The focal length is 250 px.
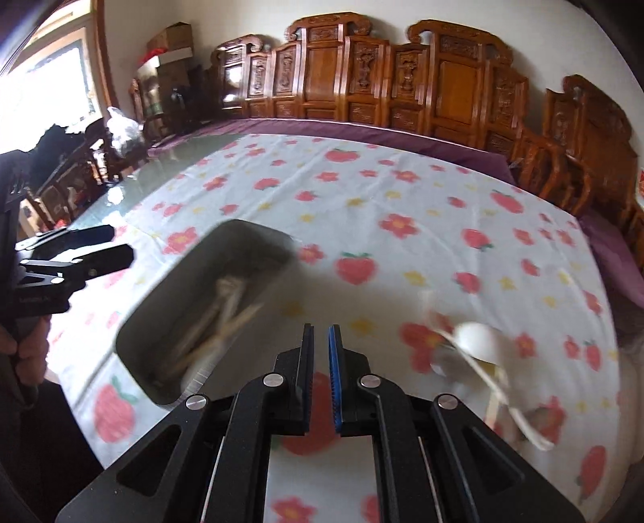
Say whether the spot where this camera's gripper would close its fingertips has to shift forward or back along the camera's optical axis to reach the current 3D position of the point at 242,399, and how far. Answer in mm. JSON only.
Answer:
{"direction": "back", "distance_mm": 60}

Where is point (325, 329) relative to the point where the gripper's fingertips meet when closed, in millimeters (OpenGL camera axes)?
(4, -21, -112)

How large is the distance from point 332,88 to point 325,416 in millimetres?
1397

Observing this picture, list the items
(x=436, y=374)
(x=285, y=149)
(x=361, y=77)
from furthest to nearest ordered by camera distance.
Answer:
1. (x=361, y=77)
2. (x=285, y=149)
3. (x=436, y=374)

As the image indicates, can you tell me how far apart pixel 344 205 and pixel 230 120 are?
1.515 metres

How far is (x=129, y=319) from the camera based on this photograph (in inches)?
7.66

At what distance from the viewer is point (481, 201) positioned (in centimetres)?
38.9

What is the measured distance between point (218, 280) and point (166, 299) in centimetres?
7.2

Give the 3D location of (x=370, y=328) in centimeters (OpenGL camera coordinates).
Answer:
(4.9, -5.6, -23.9)

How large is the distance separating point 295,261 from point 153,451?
20.0 centimetres

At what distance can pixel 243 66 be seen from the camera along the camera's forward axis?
116.7 cm

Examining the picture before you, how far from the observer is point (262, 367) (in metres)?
0.217

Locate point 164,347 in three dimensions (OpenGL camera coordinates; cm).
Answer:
(-17.5, -8.5, -22.9)

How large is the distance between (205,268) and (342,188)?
0.269 m

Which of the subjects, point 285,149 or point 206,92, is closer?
point 285,149

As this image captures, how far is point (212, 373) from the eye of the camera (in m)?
0.164

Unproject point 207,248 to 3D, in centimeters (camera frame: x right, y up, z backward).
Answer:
(-13.6, 2.8, -27.5)

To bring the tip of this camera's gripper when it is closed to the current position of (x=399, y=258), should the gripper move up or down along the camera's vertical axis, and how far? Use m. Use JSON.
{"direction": "up", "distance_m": 0.053}

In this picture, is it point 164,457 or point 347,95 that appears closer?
point 164,457

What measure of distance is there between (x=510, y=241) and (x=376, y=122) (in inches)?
40.42

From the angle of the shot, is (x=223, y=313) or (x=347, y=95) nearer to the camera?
(x=223, y=313)

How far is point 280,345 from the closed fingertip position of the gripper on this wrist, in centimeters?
11.7

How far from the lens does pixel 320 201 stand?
0.392m

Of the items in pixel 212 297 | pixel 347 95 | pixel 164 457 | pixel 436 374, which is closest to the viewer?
pixel 164 457

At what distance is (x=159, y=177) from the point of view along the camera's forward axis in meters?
0.563

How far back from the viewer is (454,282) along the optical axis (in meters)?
0.269

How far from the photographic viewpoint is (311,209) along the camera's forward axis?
0.378 m
